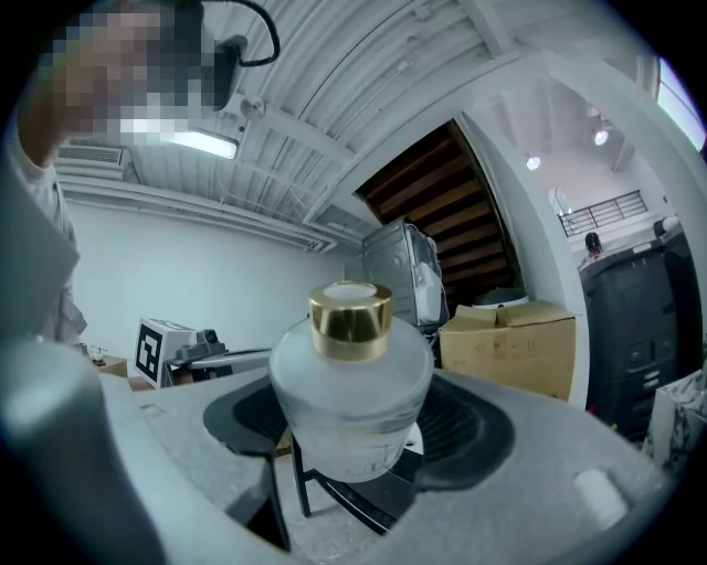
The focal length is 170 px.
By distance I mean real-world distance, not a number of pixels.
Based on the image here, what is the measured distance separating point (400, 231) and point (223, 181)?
234.8 centimetres

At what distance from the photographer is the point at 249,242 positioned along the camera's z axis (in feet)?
7.408

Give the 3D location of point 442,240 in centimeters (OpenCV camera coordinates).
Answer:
(123.8, -57.9, 217.3)

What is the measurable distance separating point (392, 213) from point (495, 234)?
53.35 inches

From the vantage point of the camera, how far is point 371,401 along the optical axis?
5.2cm

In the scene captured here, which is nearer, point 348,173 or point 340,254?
point 348,173

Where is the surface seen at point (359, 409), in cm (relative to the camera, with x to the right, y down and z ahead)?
(0.2, 4.5, 5.0)

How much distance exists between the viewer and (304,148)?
148.3cm

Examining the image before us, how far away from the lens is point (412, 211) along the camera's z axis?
202.6cm

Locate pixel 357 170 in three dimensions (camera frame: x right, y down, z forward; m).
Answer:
(0.024, -1.163, 1.569)

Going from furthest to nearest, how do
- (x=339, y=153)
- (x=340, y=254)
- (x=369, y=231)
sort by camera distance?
(x=340, y=254), (x=369, y=231), (x=339, y=153)

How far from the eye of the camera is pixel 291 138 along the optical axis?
52.97 inches

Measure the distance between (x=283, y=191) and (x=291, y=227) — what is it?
0.531m

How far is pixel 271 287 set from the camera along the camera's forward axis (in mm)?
2335

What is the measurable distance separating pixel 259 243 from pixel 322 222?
3.494 ft

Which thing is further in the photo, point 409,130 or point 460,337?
point 409,130

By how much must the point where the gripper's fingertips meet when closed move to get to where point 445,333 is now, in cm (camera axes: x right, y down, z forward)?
(39.7, 17.6, 54.2)

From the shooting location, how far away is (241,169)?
5.204 ft

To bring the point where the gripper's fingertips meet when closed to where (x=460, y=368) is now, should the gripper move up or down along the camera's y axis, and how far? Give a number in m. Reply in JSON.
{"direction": "down", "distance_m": 0.308}

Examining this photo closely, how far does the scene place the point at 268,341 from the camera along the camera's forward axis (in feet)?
6.906

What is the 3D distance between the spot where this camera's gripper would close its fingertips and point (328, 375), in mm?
54

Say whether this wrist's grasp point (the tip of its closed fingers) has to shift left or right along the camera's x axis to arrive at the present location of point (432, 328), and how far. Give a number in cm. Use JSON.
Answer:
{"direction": "right", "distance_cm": 55.8}

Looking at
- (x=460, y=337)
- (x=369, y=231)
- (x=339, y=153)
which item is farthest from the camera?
(x=369, y=231)

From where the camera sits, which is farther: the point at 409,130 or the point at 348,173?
the point at 348,173

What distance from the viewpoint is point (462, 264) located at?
2.303m

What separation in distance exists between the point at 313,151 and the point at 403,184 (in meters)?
1.113

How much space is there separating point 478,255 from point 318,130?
2457 millimetres
